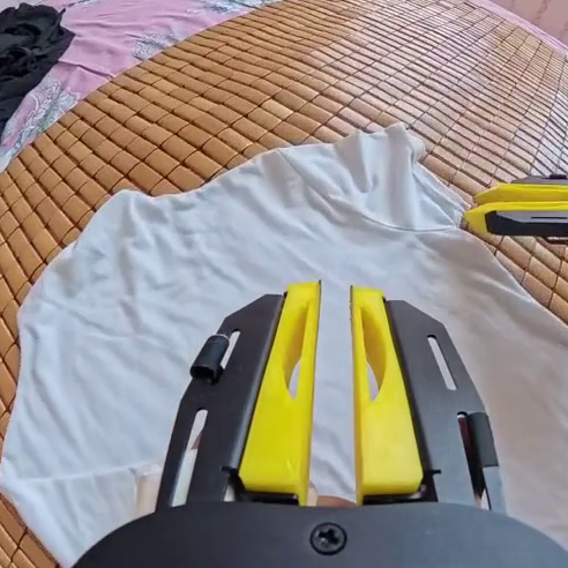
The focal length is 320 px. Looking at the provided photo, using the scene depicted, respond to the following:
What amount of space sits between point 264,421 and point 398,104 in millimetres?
419

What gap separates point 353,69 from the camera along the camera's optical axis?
15.49 inches

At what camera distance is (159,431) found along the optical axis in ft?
0.721

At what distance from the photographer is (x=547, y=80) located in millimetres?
434

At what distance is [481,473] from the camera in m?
0.055

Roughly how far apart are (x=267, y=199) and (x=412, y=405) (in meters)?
0.254

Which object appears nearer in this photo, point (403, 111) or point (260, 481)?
point (260, 481)

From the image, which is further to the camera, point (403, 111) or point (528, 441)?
point (403, 111)

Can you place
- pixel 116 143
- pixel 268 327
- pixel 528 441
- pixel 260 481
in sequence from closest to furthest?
pixel 260 481, pixel 268 327, pixel 528 441, pixel 116 143

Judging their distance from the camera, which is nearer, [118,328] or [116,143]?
[118,328]

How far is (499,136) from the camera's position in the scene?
0.350m

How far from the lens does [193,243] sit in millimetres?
281

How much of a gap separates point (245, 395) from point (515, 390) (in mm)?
256

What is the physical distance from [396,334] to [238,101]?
0.366 meters

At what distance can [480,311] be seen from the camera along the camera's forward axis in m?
0.251

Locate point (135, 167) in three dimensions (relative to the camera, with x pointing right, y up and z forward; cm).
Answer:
(-16.0, 12.0, 31.8)

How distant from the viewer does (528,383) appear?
0.728 ft

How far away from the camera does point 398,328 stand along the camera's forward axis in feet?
0.305

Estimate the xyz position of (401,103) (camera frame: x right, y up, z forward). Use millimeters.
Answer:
(144, 236, 364)

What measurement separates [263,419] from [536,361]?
0.915 ft

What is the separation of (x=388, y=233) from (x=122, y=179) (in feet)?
0.896

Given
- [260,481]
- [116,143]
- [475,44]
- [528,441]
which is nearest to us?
[260,481]

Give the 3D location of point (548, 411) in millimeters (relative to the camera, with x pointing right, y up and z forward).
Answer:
(228, -115, 210)
